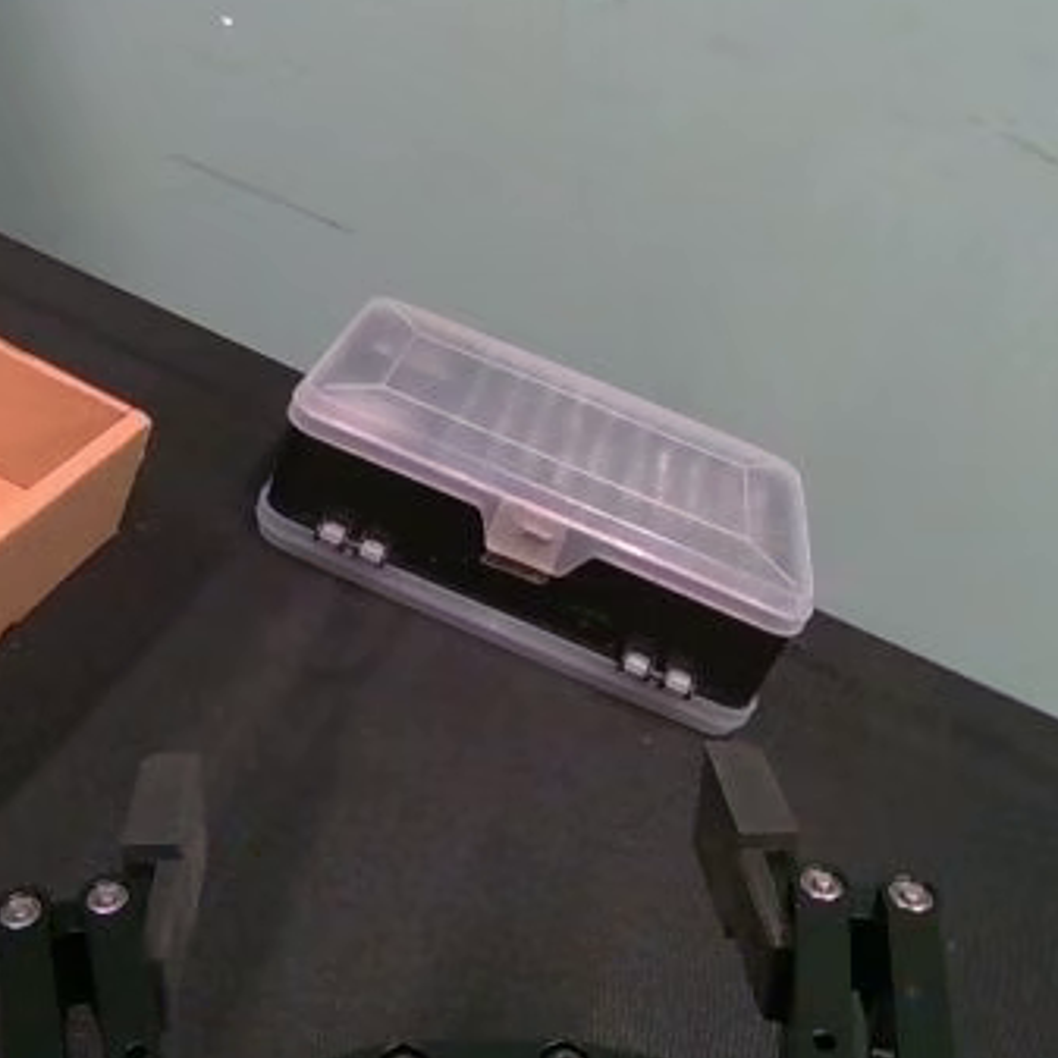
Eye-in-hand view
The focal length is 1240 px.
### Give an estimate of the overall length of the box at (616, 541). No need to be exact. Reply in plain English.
Looks like 152 mm.

